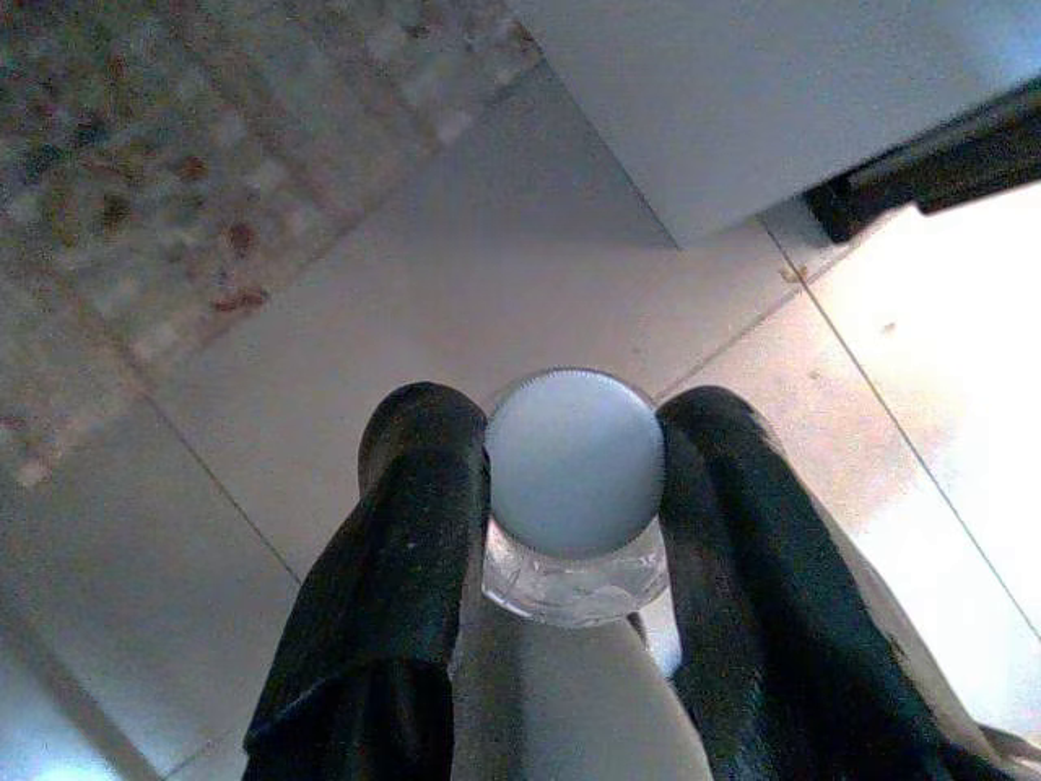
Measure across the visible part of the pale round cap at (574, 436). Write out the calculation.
Actual size: about 2.8 cm
Edges: (574, 370), (574, 557)
Size in the image = 557 - 370 = 187 px
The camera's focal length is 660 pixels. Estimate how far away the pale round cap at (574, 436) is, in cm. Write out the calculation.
Distance from the camera = focal length * actual size / size in the image = 660 * 2.8 / 187 = 9.9 cm
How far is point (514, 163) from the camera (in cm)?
63.0
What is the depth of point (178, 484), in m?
0.622
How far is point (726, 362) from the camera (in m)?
0.658
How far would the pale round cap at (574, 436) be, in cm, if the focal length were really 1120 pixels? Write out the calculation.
Distance from the camera = focal length * actual size / size in the image = 1120 * 2.8 / 187 = 16.8 cm
